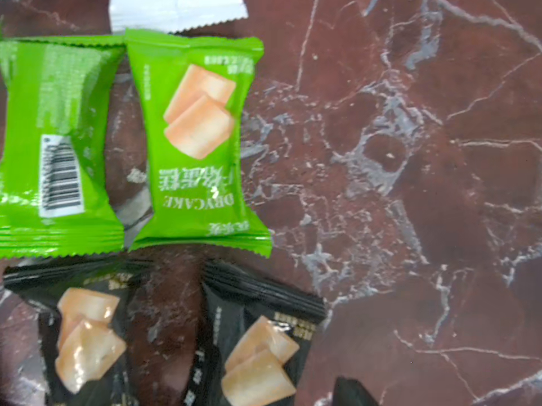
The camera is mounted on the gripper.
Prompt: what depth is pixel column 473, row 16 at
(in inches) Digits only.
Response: 7.8

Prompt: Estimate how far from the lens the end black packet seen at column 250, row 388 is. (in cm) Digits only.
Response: 14.6

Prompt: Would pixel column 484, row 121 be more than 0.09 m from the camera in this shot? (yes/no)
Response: Yes.

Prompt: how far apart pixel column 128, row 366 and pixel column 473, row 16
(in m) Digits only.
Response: 0.215

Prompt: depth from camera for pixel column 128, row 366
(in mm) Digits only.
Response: 127

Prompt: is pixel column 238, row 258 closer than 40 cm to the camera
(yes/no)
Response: Yes.

